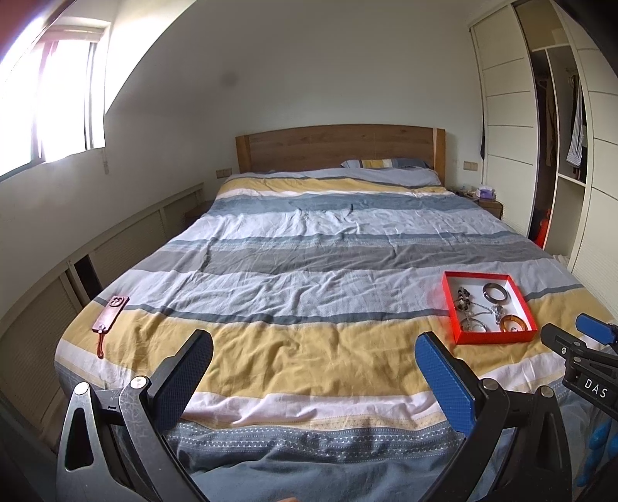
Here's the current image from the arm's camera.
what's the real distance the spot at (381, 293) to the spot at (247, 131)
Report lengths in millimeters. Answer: ~1958 mm
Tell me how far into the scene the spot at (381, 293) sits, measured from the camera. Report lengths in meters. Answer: Maybe 0.543 m.
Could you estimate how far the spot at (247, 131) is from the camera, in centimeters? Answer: Around 184.4 cm.
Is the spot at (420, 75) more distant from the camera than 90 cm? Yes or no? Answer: yes
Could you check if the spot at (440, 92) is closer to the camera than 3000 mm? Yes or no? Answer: yes
